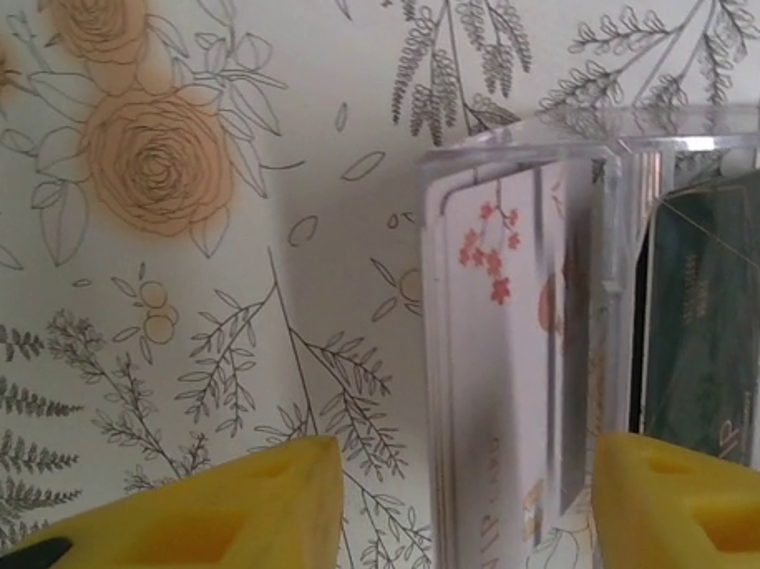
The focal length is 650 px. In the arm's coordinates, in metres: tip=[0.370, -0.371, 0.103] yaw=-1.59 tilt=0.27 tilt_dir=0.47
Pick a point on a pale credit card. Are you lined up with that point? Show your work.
Pale credit card: at (500, 360)
Where the gripper would land: (482, 397)
Error right in the picture ≈ 0.002 m
Error up in the picture ≈ 0.003 m
Picture right, in the arm's axes = (cos(yaw), sin(yaw)) = (cos(-1.59), sin(-1.59)) = (-0.019, -1.000)
Picture up, in the arm's axes = (-sin(yaw), cos(yaw)) = (1.000, -0.019)
Move = error right × picture right + error up × picture up = 0.002 × (-0.019, -1.000) + 0.003 × (1.000, -0.019) = (0.003, -0.002) m
New position = tip + move = (0.370, -0.371) + (0.003, -0.002) = (0.373, -0.373) m
Distance to move = √(0.003² + (-0.002)²) = 0.004 m
Lined up (within 0.02 m)? 0.004 < 0.02, so yes
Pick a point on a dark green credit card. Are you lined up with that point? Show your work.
Dark green credit card: at (717, 307)
Where the gripper would land: (482, 397)
Error right in the picture ≈ 0.047 m
Error up in the picture ≈ 0.008 m
Picture right, in the arm's axes = (cos(yaw), sin(yaw)) = (cos(-1.59), sin(-1.59)) = (-0.019, -1.000)
Picture up, in the arm's axes = (-sin(yaw), cos(yaw)) = (1.000, -0.019)
Move = error right × picture right + error up × picture up = 0.047 × (-0.019, -1.000) + 0.008 × (1.000, -0.019) = (0.007, -0.047) m
New position = tip + move = (0.370, -0.371) + (0.007, -0.047) = (0.377, -0.418) m
Distance to move = √(0.007² + (-0.047)²) = 0.048 m
Lined up (within 0.02 m)? 0.048 ≥ 0.02, so no
